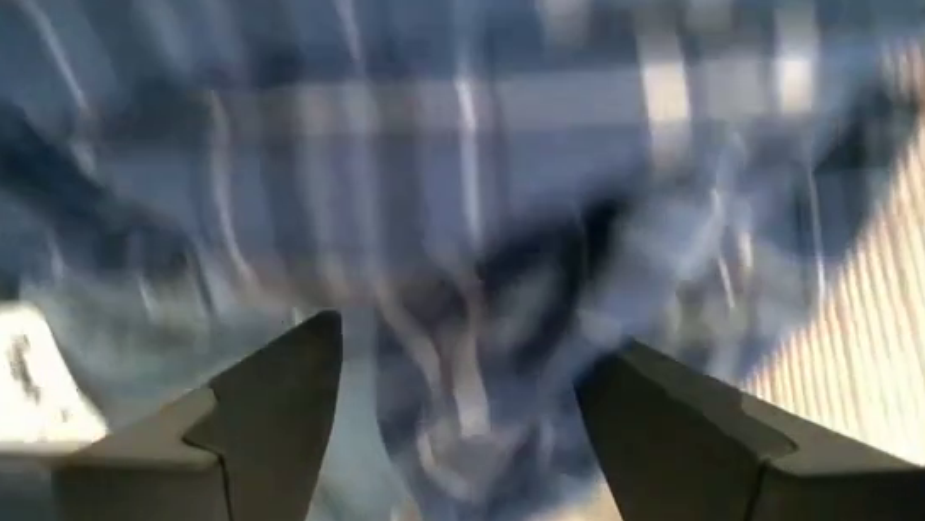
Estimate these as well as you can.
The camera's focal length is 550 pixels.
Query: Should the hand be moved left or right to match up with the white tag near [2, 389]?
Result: left
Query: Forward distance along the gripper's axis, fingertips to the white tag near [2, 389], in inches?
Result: 0.9
